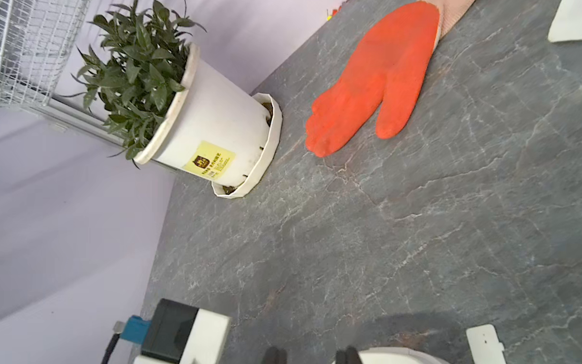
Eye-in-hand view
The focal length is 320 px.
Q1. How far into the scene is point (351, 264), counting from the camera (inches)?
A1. 11.1 in

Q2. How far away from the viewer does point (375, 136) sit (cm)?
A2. 31.5 cm

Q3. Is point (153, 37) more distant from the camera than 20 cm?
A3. Yep

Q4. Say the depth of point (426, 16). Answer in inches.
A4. 11.8 in

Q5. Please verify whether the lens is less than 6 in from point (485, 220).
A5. Nope

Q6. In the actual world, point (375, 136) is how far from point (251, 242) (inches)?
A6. 8.0 in

